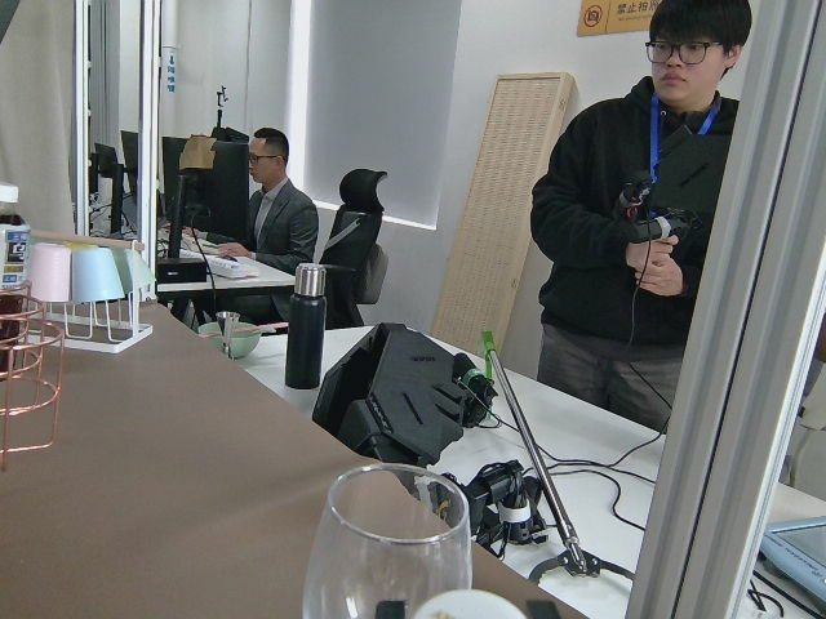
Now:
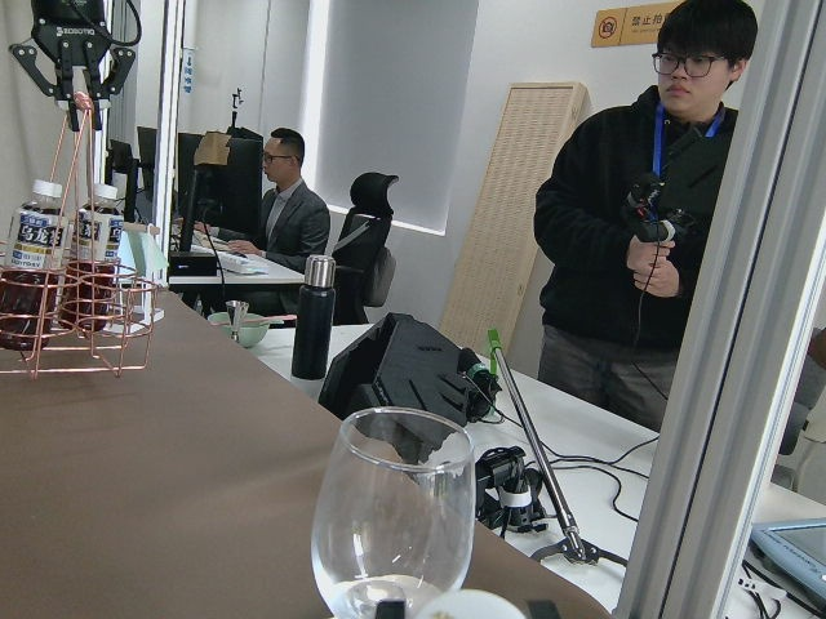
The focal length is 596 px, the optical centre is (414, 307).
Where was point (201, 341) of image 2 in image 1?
[191, 356]
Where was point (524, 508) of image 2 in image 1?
[524, 523]
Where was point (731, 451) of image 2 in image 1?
[733, 482]
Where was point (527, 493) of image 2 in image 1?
[526, 507]
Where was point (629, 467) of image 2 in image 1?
[628, 469]
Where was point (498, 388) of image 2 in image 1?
[494, 393]
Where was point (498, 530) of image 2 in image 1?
[498, 544]
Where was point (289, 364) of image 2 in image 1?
[282, 374]
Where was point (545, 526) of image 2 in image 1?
[545, 538]
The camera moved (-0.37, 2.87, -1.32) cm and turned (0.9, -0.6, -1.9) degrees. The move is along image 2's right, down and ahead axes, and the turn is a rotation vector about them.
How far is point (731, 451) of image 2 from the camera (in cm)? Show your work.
Match in image 1: (733, 482)
Lens distortion: small
Without the rotation = (733, 482) rotated by (-0.9, 0.6, 1.9) degrees = (736, 504)
Shift in y = 504 - 451 = 53 px
Pixels from centre = 504 - 307 = 197 px
Depth = (focal length * move down - pixels from centre * move ahead) / shift = (596 * 2.87 - 197 * (-1.32)) / 53 = (1710.52 - (-260.04)) / 53 = 1970.56 / 53 = 37.2 cm
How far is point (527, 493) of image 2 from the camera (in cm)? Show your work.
Match in image 1: (526, 507)
Lens distortion: small
Without the rotation = (526, 507) rotated by (-0.9, 0.6, 1.9) degrees = (526, 522)
Shift in y = 522 - 493 = 29 px
Pixels from centre = 522 - 307 = 215 px
Depth = (focal length * move down - pixels from centre * move ahead) / shift = (596 * 2.87 - 215 * (-1.32)) / 29 = (1710.52 - (-283.8)) / 29 = 1994.32 / 29 = 68.8 cm
